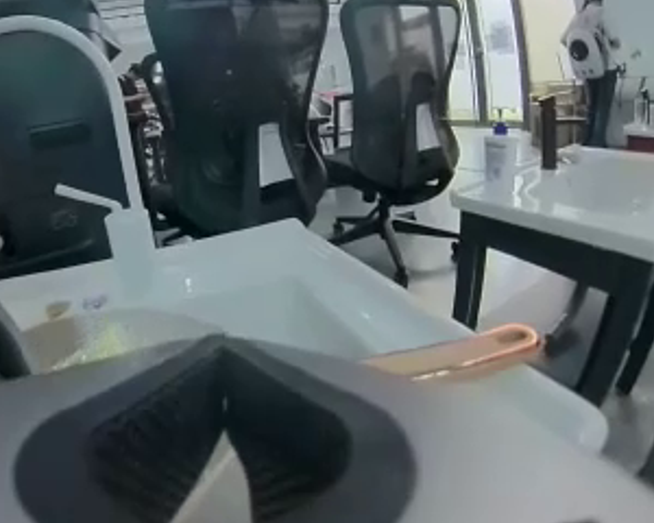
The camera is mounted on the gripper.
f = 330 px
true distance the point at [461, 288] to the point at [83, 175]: 84.4 cm
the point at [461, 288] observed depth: 79.5 cm
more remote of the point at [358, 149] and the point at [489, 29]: the point at [489, 29]
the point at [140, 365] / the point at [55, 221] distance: 59.0 cm
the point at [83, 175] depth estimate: 48.3 cm
